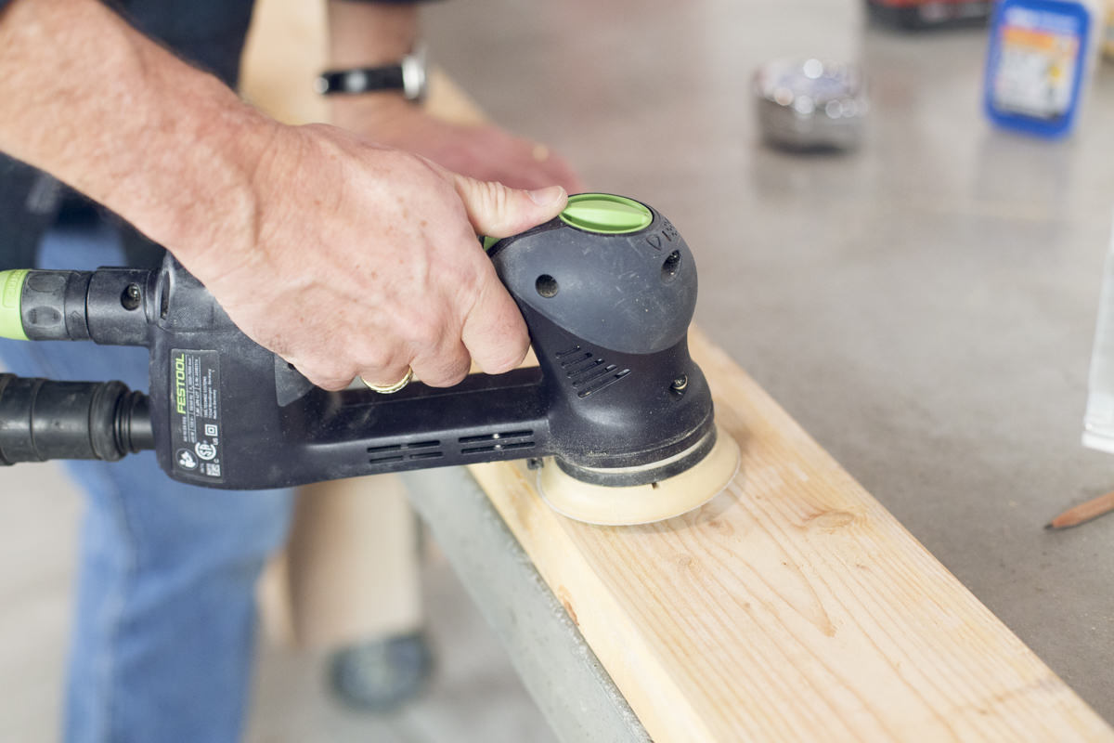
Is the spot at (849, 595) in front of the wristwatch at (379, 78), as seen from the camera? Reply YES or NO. YES
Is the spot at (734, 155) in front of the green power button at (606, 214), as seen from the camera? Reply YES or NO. NO
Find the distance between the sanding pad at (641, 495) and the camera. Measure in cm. 68.2 centimetres
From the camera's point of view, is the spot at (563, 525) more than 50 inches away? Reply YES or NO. NO
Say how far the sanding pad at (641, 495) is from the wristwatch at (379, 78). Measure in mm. 454 millimetres
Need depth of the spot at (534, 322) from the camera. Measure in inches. 26.2 inches
